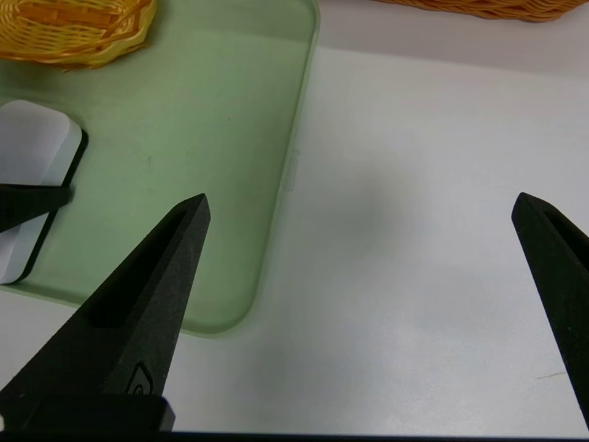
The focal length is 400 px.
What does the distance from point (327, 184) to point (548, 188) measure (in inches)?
6.03

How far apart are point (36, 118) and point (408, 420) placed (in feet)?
1.087

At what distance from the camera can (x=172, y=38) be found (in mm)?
326

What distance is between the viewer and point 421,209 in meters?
0.273

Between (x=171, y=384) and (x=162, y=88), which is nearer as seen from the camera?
(x=171, y=384)

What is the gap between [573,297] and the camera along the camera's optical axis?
0.269 ft

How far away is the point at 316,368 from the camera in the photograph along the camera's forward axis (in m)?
0.265

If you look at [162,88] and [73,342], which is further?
[162,88]

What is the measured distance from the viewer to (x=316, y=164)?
0.952ft

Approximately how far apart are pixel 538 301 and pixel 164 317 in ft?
0.823

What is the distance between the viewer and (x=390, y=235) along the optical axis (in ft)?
0.895

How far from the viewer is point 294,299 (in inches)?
10.85

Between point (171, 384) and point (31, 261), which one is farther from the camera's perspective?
point (31, 261)

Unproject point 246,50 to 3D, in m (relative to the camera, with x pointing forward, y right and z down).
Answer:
(0.314, -0.037, -0.133)

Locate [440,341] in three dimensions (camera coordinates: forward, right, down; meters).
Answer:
(0.255, 0.097, 0.080)

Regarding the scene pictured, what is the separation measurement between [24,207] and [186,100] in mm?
132

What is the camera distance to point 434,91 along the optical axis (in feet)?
0.938
